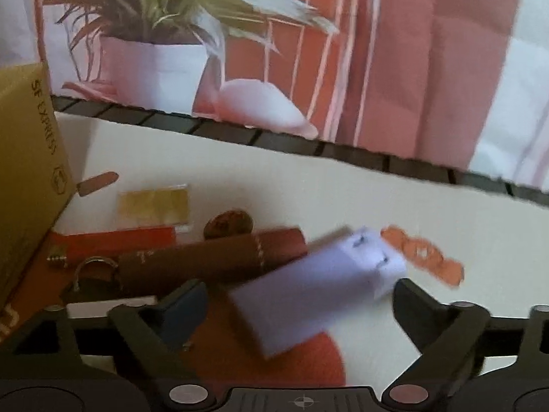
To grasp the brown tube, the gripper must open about 0.022 meters.
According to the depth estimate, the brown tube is 0.188 meters from the camera.
